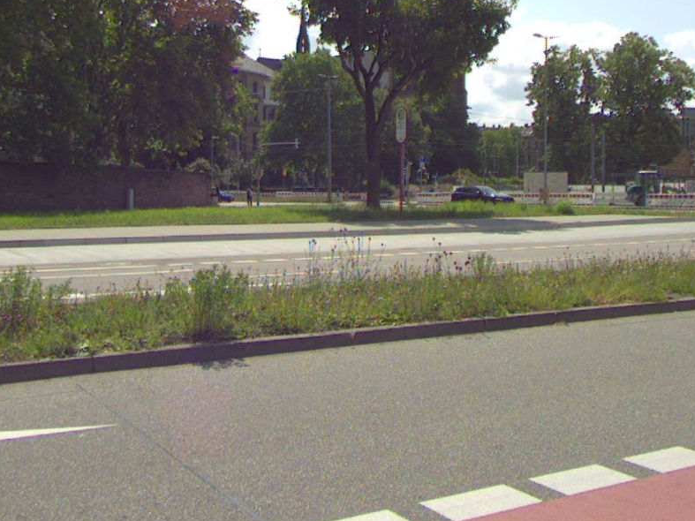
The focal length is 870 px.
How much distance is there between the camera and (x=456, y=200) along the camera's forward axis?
35.3m

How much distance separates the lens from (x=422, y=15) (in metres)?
33.2

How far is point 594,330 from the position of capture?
8.51 m

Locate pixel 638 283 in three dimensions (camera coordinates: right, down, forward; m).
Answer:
(3.21, 0.22, 10.40)

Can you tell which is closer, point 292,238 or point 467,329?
point 467,329

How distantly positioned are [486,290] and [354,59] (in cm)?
2698

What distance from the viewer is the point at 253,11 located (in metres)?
45.2

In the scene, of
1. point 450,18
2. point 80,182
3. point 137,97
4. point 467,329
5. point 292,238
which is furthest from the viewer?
point 80,182

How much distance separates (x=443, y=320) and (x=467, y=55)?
26515 mm

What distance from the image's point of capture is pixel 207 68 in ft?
145

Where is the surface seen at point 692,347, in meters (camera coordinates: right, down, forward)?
(2.88, 0.68, 7.95)

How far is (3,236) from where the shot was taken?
1870 centimetres

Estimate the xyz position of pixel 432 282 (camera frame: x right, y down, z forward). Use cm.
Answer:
(81, 19, 887)

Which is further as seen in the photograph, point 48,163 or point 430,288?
point 48,163

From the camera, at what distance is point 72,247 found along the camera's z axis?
57.7 feet

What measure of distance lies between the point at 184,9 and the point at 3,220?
1025 inches

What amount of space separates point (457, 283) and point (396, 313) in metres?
1.53

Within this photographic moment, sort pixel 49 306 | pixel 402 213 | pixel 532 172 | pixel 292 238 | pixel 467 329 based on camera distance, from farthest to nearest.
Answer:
1. pixel 532 172
2. pixel 402 213
3. pixel 292 238
4. pixel 467 329
5. pixel 49 306

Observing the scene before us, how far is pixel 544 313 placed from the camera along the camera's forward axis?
922cm

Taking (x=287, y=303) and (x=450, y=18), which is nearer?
(x=287, y=303)

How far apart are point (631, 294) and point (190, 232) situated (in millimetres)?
13336

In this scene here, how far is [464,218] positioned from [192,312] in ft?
68.0

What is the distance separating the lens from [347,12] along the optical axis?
3302 cm
